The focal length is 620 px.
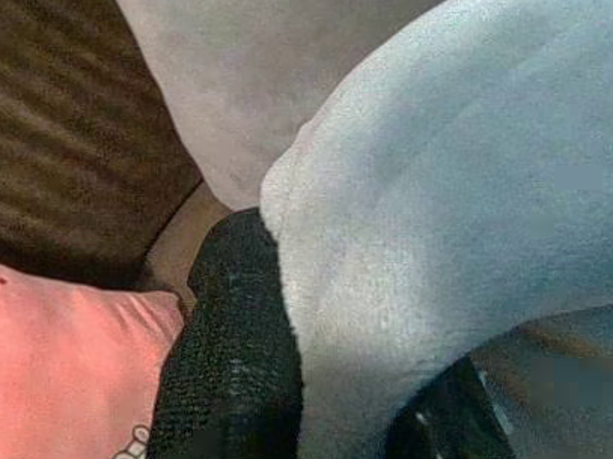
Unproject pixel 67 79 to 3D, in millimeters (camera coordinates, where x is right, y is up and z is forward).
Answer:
(-222, 139, 542)

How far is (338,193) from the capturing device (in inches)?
2.62

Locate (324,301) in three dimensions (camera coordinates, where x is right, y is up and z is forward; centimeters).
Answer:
(0.2, -0.7, 6.3)

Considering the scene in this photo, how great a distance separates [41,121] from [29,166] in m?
0.047

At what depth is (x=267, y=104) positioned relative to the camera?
1.335ft

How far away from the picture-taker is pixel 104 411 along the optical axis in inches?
20.45

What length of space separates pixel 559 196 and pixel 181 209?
2.141ft

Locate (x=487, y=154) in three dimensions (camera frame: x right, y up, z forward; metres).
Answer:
(0.018, 0.008, 0.062)

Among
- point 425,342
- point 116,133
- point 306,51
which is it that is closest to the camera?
point 425,342

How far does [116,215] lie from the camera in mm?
639

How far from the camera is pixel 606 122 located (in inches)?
2.46

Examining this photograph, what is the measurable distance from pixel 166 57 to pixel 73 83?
0.612 ft

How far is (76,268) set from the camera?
0.634 metres

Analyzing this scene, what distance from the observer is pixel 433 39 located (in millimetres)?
71

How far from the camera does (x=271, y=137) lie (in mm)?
433

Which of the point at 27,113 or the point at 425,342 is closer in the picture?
the point at 425,342

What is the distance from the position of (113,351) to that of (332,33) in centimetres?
34.6

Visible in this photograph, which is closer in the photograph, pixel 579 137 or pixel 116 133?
pixel 579 137

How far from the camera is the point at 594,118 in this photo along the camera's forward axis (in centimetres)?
6.3

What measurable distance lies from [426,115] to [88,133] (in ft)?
1.851

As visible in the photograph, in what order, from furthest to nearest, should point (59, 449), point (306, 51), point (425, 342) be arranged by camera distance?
point (59, 449), point (306, 51), point (425, 342)

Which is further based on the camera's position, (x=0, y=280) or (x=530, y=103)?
(x=0, y=280)

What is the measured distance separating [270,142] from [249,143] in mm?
19
